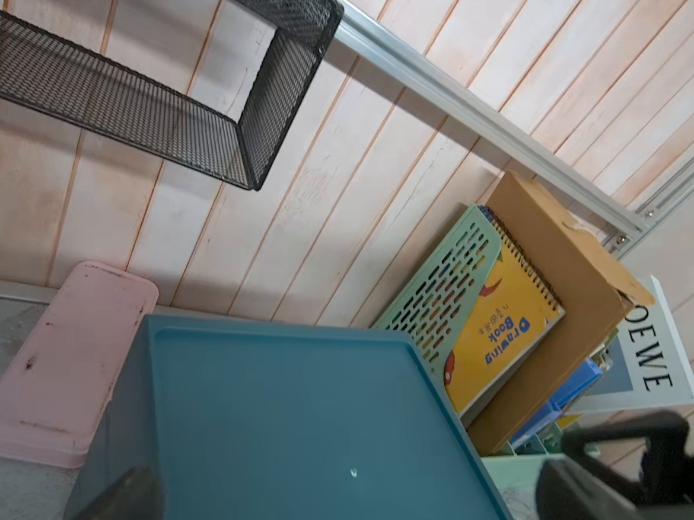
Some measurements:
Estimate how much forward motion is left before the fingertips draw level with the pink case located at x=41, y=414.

0.168 meters

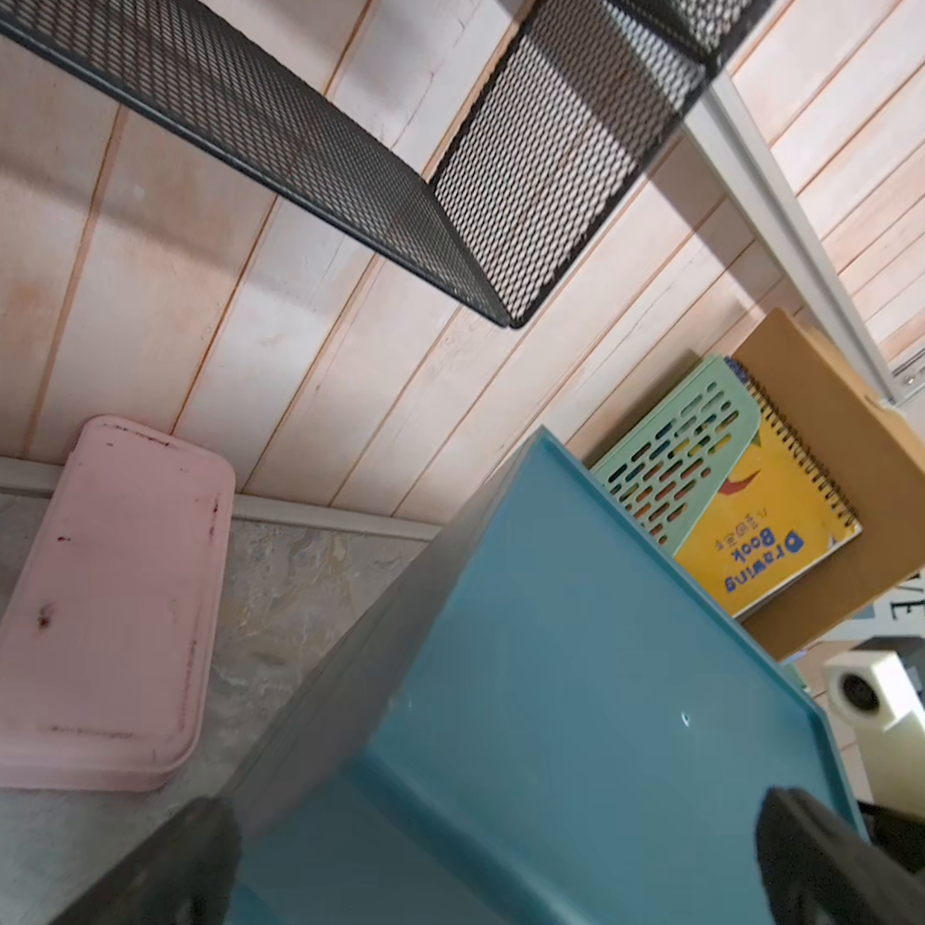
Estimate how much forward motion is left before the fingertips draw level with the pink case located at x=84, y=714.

0.117 meters

